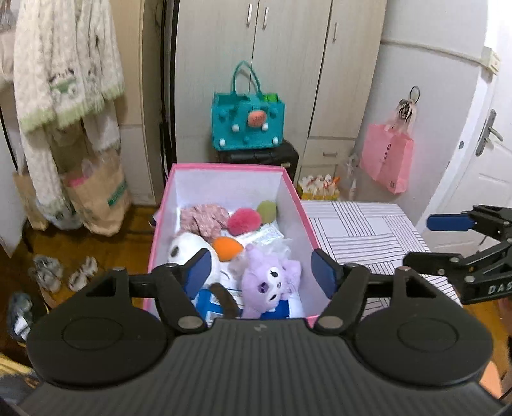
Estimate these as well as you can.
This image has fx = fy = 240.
Question: Compared with the purple plush cat, is the pink-rimmed box near (233,187) farther from the camera or closer to it?
Answer: farther

Question: Is the width of the dusty-pink furry plush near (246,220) small enough for fingers that open to 100 mm? Reply YES or NO.
Answer: YES

Question: What 3D move in camera directions (left/right, up/down, forward/back) takes the purple plush cat near (269,280) to the position of the dusty-pink furry plush near (246,220)? Give it in millimetres.
Answer: 36 mm to the left, 66 mm up and 129 mm forward

Question: Regarding the picture, is the pink-rimmed box near (233,187) down or up from the purple plush cat?
Answer: up

